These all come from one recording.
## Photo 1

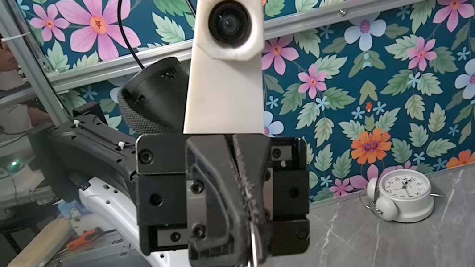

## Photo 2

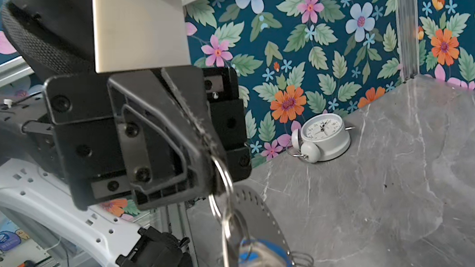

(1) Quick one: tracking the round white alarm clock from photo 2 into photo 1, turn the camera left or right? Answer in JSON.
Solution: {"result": "right"}
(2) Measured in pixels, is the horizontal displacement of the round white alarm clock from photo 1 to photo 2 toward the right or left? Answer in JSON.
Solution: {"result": "left"}
